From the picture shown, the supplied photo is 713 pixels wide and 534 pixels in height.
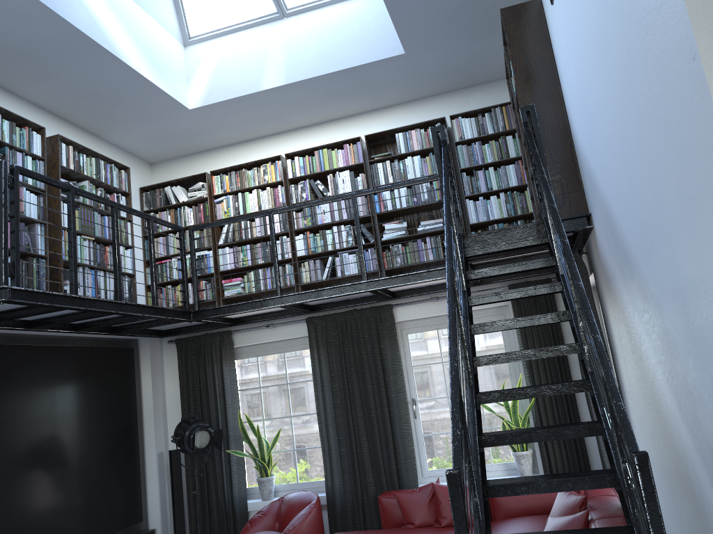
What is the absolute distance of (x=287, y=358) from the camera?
670cm

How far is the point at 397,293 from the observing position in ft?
20.7

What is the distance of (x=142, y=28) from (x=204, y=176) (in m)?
1.87

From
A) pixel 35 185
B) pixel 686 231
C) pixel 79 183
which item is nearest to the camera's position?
pixel 686 231

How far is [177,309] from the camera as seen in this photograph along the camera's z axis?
5.63 metres

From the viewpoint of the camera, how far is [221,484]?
635 cm

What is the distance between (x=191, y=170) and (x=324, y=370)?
2872 millimetres

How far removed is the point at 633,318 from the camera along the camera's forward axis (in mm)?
3161

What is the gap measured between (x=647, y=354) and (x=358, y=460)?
3.74 metres

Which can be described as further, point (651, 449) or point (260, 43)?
point (260, 43)

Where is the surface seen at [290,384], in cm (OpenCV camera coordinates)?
(-71, 154, 664)

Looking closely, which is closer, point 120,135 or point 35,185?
point 35,185

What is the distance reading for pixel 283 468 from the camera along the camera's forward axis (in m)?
6.49

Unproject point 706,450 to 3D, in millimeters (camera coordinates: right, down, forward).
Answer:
(1255, 747, 2213)

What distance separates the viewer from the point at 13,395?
5.01m

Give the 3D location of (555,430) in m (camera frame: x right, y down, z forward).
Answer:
(0.86, 0.81, 2.67)

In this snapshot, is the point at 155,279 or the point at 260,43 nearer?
the point at 155,279

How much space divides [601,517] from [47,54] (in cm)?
531

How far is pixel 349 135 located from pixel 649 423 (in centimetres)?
444

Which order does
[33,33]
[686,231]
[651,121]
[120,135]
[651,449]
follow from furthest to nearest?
[120,135]
[33,33]
[651,449]
[651,121]
[686,231]

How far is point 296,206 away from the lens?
5.81m

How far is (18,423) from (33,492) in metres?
0.58

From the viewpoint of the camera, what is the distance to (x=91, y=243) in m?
5.68
